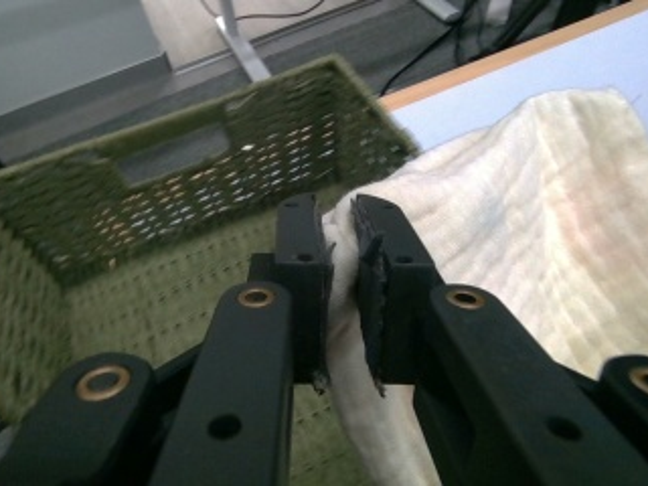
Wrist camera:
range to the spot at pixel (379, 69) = 153.7 cm.
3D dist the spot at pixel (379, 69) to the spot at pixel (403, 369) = 159.0 cm.
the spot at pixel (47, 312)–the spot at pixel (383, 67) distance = 146.5 cm.
